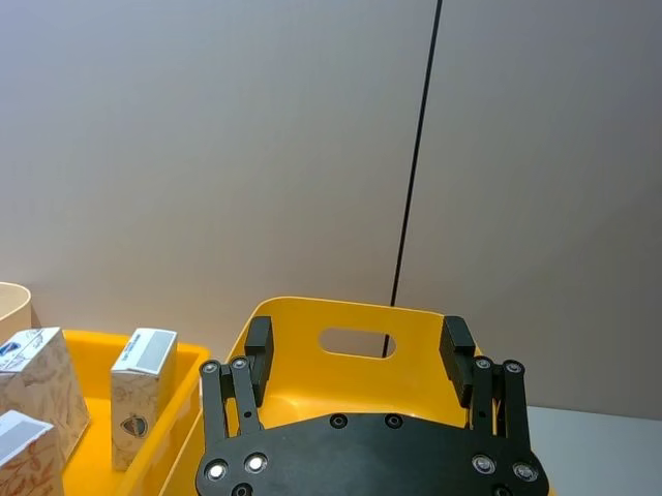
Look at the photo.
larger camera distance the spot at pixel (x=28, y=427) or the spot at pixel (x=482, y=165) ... The spot at pixel (x=482, y=165)
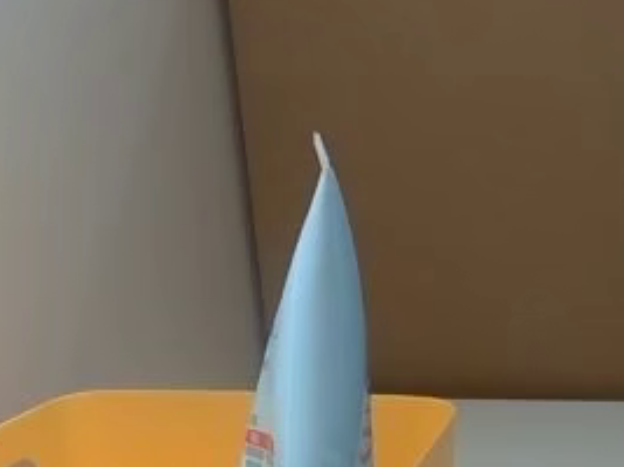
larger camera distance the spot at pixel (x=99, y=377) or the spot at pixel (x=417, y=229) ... The spot at pixel (x=417, y=229)
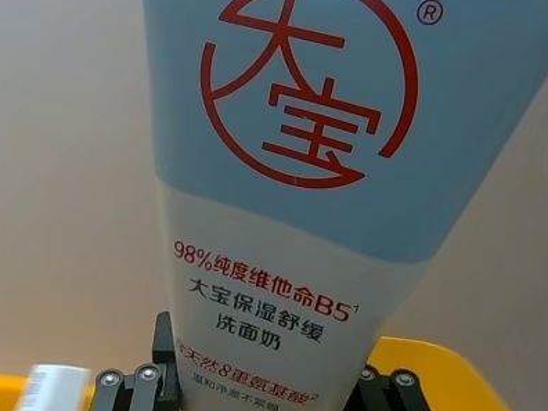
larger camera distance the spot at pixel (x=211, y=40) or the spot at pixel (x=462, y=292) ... The spot at pixel (x=462, y=292)
